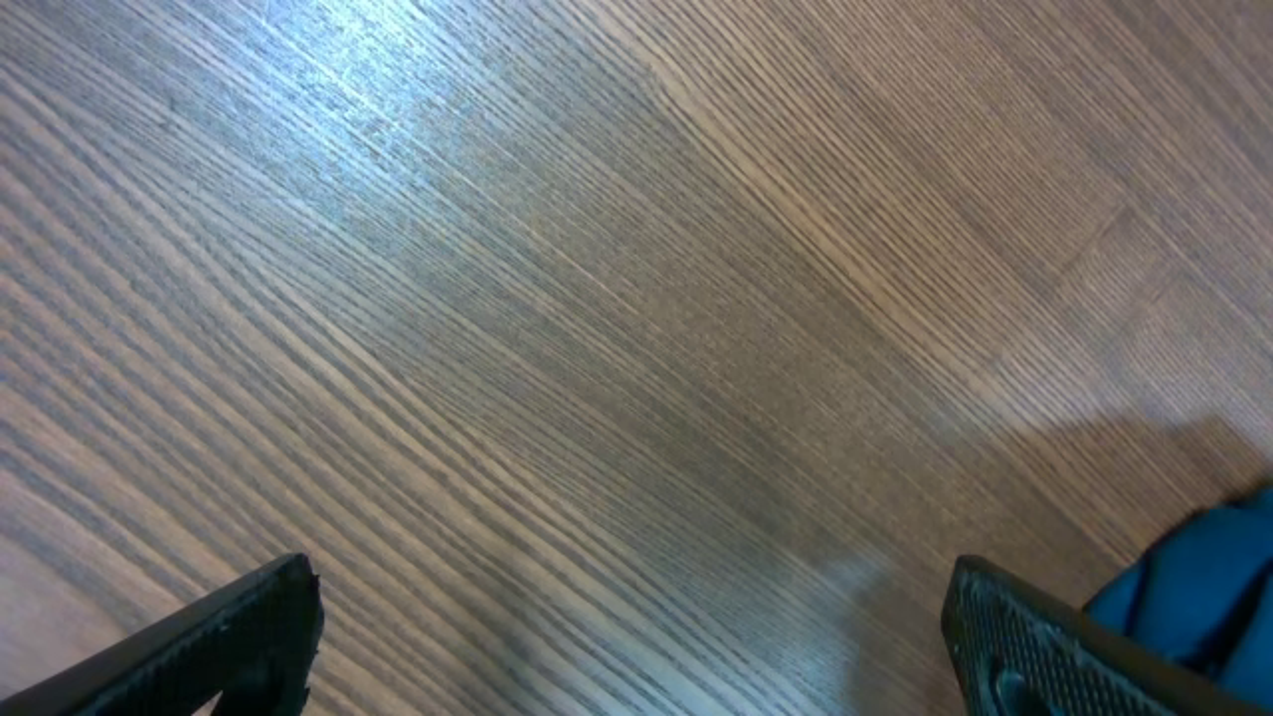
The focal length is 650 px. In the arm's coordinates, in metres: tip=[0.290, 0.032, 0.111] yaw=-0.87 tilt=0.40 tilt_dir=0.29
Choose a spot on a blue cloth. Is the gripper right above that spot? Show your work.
Blue cloth: pixel (1186, 603)
Where the gripper would land: (573, 425)
Offset right in the image ≈ 0.244 m
Offset up in the image ≈ -0.077 m
Image right, in the arm's axes = (cos(yaw), sin(yaw)) = (cos(-0.87), sin(-0.87)) = (0.645, -0.764)
Image up, in the arm's axes = (-sin(yaw), cos(yaw)) = (0.764, 0.645)
Move = offset right × image right + offset up × image up = 0.244 × (0.645, -0.764) + (-0.077) × (0.764, 0.645) = (0.099, -0.236) m
Goal = tip + move = (0.290, 0.032) + (0.099, -0.236) = (0.389, -0.204) m
Distance to move = √(0.099² + (-0.236)²) = 0.256 m
Lined up (within 0.02 m)? 0.256 ≥ 0.02, so no
